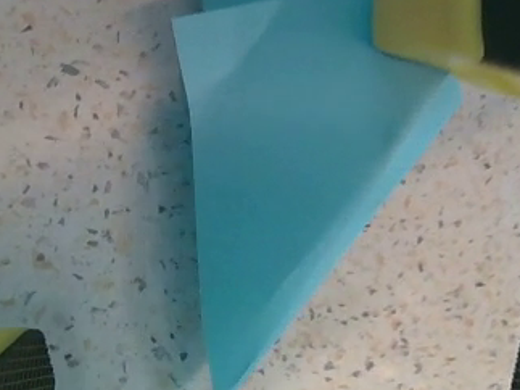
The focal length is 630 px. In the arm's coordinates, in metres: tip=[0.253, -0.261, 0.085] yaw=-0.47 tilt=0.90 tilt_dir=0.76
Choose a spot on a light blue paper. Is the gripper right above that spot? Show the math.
Light blue paper: at (290, 182)
Going straight down, the gripper lands at: (169, 365)
Offset right in the image: about 0.018 m
Offset up in the image: about 0.040 m
Image right, in the arm's axes = (cos(yaw), sin(yaw)) = (cos(-0.47), sin(-0.47)) = (0.892, -0.453)
Image up, in the arm's axes = (-sin(yaw), cos(yaw)) = (0.453, 0.892)
Move = offset right * image right + offset up * image up = 0.018 * (0.892, -0.453) + 0.040 * (0.453, 0.892) = (0.034, 0.028) m
New position = tip + move = (0.253, -0.261) + (0.034, 0.028) = (0.287, -0.233) m
Distance to move = sqrt(0.034^2 + 0.028^2) = 0.044 m
Lined up (within 0.02 m)? 0.044 >= 0.02, so no
